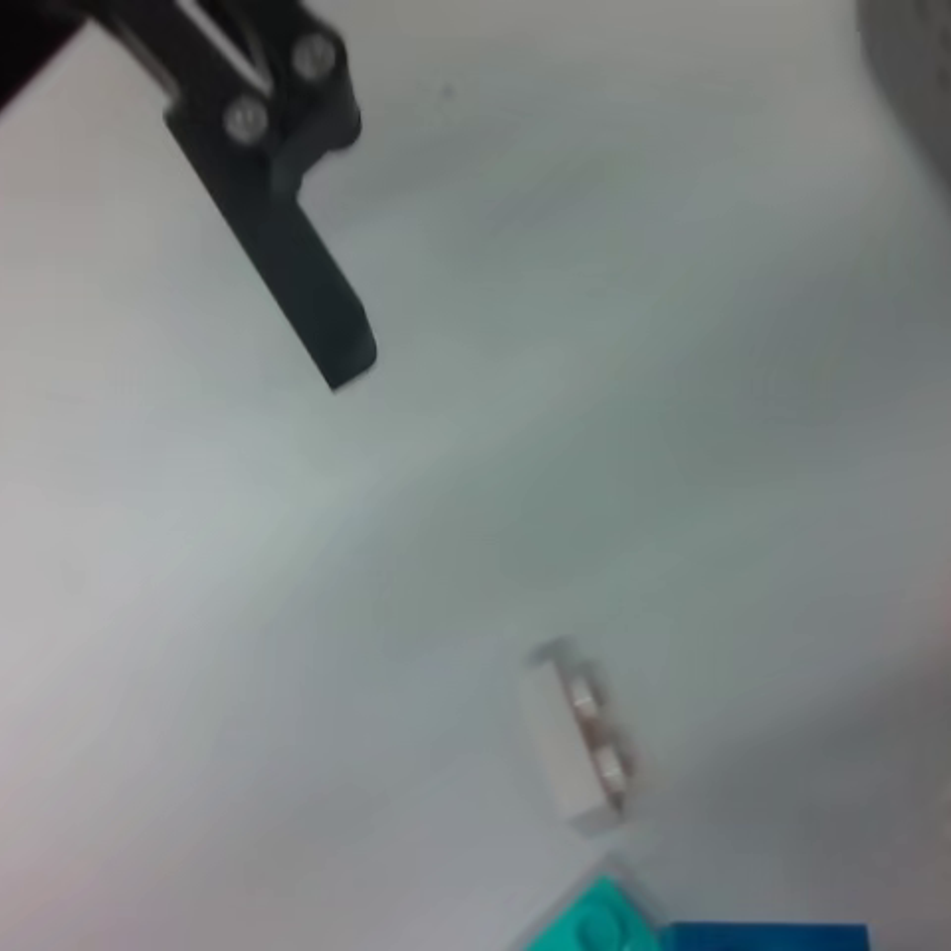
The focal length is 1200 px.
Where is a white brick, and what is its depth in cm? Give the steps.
Pixel: (569, 743)
Edge pixels: (539, 648), (613, 825)
Size in the image = √((613 − 539)² + (825 − 648)²) = 192 px
Actual size ≈ 4.2 cm
Depth = focal length × actual size ÷ size in the image = 1200 × 4.2 ÷ 192 = 26.2 cm
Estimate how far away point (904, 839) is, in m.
0.231
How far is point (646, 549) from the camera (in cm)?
26.9
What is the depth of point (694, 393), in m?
0.283
